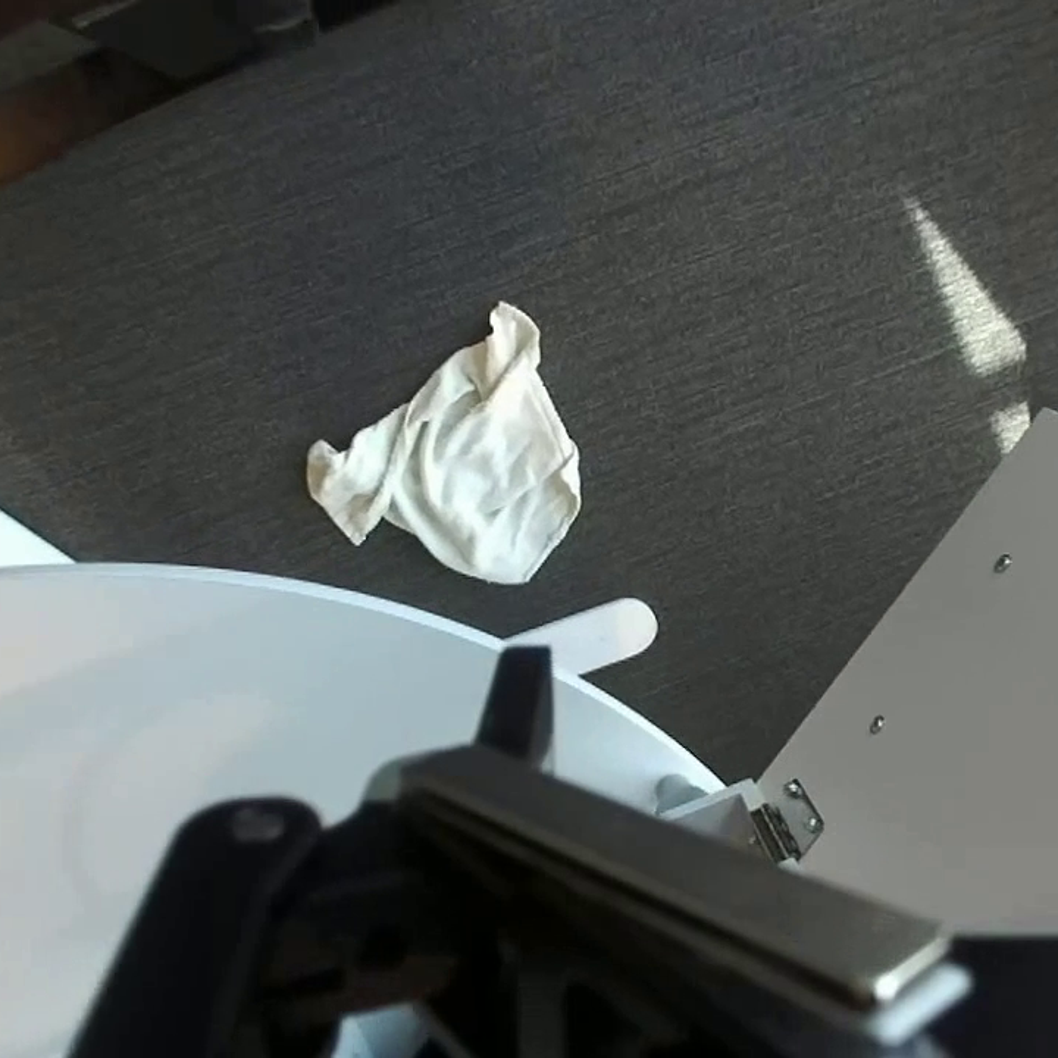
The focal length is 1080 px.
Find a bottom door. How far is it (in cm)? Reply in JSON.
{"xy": [1019, 692], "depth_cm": 46.9}
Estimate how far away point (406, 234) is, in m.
1.251
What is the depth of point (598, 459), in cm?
138.2
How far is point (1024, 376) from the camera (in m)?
1.470
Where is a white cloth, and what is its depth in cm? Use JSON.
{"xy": [484, 462], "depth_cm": 133.6}
